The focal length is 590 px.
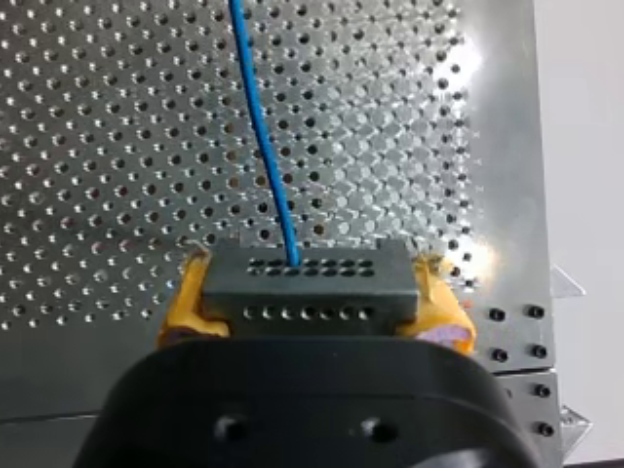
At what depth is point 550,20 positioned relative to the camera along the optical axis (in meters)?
0.472

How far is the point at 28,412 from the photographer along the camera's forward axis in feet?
1.405

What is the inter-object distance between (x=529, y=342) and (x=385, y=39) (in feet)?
0.844

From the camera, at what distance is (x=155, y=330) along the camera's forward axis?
43.2 centimetres

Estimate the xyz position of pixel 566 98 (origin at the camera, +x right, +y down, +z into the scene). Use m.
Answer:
(0.203, -0.108, 0.473)

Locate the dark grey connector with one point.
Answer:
[307,283]

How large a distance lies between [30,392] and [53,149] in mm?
179

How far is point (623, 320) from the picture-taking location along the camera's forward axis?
1.576ft

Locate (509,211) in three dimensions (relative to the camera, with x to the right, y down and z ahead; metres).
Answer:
(0.154, -0.017, 0.457)

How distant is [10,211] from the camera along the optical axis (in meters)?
0.431

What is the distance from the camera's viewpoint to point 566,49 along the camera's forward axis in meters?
0.473

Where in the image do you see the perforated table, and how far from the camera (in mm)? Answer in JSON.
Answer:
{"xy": [43, 195], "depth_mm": 432}

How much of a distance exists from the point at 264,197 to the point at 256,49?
11.0 cm

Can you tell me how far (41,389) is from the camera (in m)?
0.427

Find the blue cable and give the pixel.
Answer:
(262, 127)

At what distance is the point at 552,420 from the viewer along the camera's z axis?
45.7cm

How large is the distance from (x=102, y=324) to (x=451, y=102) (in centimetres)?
31.0
